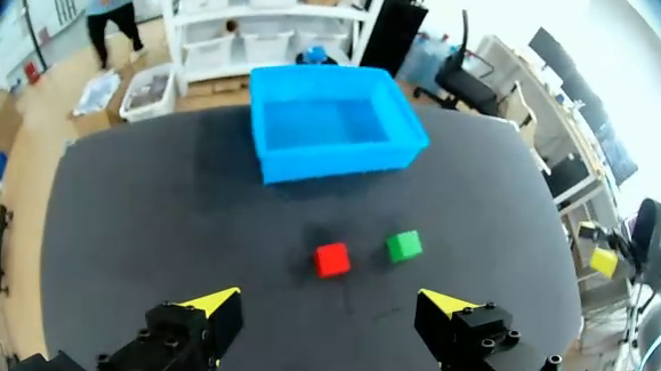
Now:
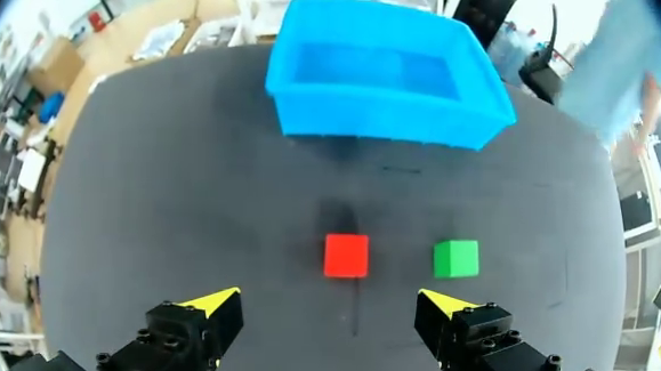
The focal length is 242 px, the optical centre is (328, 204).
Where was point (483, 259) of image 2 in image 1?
[425, 242]
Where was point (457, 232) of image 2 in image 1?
[402, 228]
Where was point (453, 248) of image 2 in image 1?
[400, 239]
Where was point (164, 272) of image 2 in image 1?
hidden
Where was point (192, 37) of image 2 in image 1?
[127, 88]
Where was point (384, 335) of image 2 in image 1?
[372, 309]
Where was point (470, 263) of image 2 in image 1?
[415, 246]
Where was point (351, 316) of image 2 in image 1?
[346, 302]
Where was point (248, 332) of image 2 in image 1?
[277, 335]
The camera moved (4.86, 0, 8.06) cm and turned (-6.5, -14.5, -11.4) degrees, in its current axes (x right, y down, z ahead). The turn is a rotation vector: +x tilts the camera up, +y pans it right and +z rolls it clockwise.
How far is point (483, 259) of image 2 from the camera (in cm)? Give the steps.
Same point in image 1: (425, 242)
Lens distortion: too large to triangulate
Depth by eye ≈ 20.1 cm
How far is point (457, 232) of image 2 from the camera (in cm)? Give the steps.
Same point in image 1: (402, 228)
Lens distortion: too large to triangulate
Depth by eye ≈ 20.8 cm
